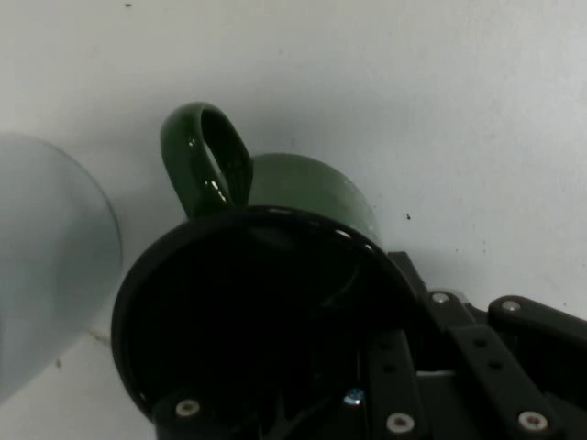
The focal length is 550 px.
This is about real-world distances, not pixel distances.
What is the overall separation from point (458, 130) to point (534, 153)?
1.17 inches

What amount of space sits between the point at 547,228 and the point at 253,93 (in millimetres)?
124

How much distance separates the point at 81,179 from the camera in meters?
0.22

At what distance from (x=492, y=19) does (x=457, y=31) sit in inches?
0.49

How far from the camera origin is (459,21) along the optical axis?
0.20 metres

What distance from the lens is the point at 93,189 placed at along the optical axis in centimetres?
21.9

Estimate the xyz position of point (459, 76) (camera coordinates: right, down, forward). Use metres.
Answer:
(0.060, -0.052, 0.204)

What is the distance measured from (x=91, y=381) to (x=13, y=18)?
0.494 ft

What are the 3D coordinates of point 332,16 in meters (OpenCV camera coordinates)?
(0.014, -0.074, 0.202)

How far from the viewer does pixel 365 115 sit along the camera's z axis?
209 millimetres

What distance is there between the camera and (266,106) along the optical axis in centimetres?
21.0

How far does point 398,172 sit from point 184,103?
0.282 feet

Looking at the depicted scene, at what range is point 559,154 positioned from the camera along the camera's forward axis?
0.21 m

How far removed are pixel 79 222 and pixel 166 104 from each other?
0.181ft

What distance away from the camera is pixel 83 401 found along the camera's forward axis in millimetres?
246

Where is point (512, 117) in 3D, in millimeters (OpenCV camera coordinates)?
(81, -38, 207)

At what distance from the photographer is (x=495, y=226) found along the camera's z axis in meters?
0.22

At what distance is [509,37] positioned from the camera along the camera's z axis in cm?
19.9
